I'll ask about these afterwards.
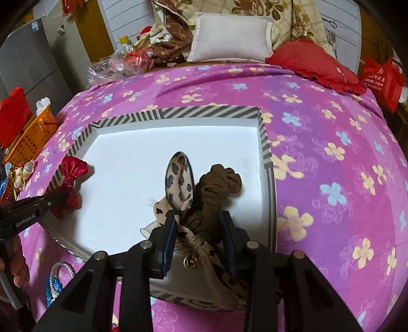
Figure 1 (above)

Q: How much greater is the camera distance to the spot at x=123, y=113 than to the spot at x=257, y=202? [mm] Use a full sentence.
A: From the viewpoint, the spot at x=123, y=113 is farther than the spot at x=257, y=202 by approximately 160 millimeters.
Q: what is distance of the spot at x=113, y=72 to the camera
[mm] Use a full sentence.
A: The spot at x=113, y=72 has a depth from the camera of 699 millimeters.
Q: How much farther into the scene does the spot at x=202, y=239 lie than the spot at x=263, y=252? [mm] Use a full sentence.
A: How much farther the spot at x=202, y=239 is than the spot at x=263, y=252 from the camera: 44 millimeters.
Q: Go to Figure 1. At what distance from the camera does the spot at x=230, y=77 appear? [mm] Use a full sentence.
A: The camera is separated from the spot at x=230, y=77 by 338 millimeters.
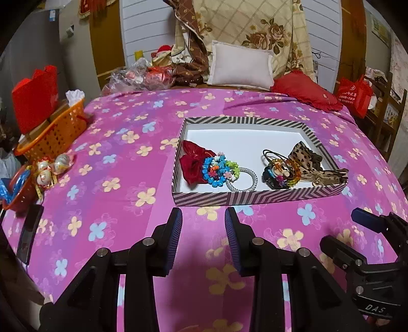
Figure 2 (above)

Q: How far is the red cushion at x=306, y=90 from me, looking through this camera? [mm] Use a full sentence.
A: Along the camera's viewing axis, the red cushion at x=306, y=90 is 597 millimeters out.
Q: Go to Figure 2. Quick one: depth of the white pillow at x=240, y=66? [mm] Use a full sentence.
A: The camera sees the white pillow at x=240, y=66 at a depth of 771 millimeters.
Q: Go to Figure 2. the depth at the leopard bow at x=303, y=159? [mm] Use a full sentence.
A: The leopard bow at x=303, y=159 lies at roughly 258 millimeters from the camera.
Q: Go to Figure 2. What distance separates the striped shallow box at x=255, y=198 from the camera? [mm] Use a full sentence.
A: The z-distance from the camera to the striped shallow box at x=255, y=198 is 220 millimeters.
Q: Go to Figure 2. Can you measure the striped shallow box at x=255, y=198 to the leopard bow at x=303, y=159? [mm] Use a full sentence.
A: The leopard bow at x=303, y=159 lies at a distance from the striped shallow box at x=255, y=198 of about 137 millimeters.
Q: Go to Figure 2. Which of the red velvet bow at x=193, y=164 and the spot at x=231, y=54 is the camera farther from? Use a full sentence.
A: Between the red velvet bow at x=193, y=164 and the spot at x=231, y=54, the greater distance from the camera belongs to the spot at x=231, y=54.
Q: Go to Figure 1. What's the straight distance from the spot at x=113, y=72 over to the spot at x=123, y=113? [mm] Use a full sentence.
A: Between the spot at x=113, y=72 and the spot at x=123, y=113, the distance is 714 millimeters.
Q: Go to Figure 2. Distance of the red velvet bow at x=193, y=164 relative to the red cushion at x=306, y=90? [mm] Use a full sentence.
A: As the crow flies, the red cushion at x=306, y=90 to the red velvet bow at x=193, y=164 is 751 millimeters.
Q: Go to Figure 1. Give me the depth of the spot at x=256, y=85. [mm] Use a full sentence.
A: From where the picture was taken, the spot at x=256, y=85 is about 307 millimeters away.
